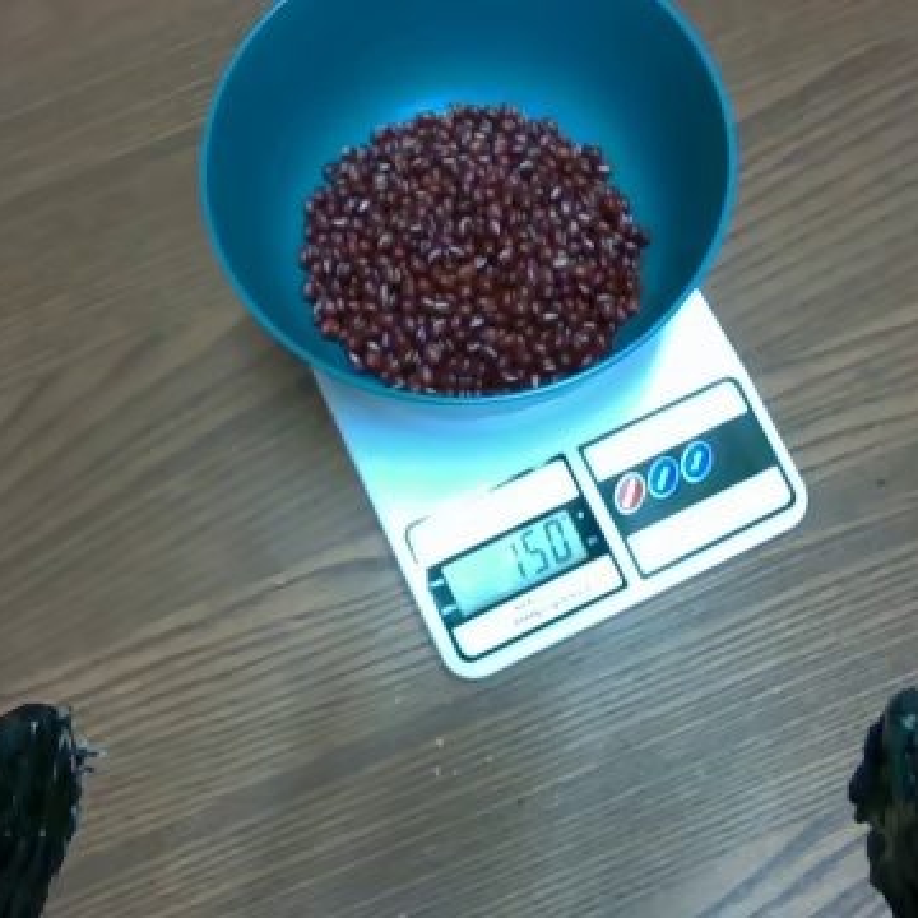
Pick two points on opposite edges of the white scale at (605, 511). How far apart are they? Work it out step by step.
Physical size ≈ 15.3 cm
Edge pixels: (386, 535), (743, 365)
Size in the image = √((743 - 386)² + (535 - 365)²) = 395 px
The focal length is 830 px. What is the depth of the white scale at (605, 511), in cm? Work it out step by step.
Depth = focal length · physical size / size in the image = 830 · 15.3 / 395 = 32.1 cm
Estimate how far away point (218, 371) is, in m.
0.35
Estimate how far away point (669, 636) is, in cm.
32.0
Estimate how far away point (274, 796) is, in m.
0.31
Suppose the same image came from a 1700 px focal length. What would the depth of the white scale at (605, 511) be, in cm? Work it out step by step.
Depth = focal length · physical size / size in the image = 1700 · 15.3 / 395 = 65.8 cm
